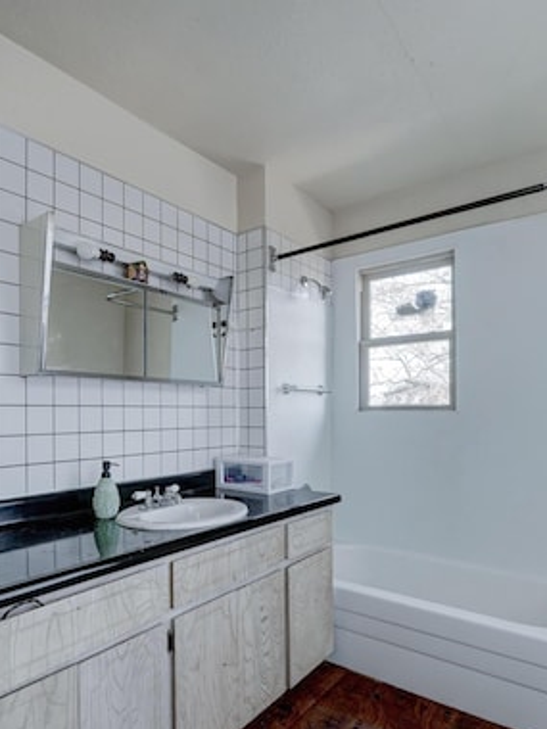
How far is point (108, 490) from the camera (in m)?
1.678
